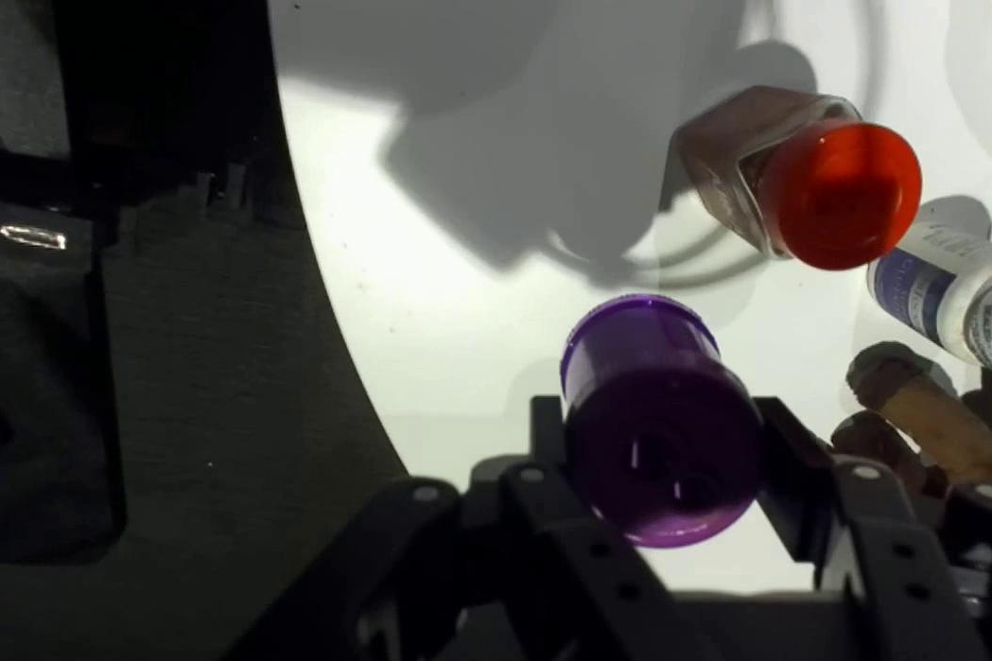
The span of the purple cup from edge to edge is 0.04 m.
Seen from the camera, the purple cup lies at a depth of 0.14 m.
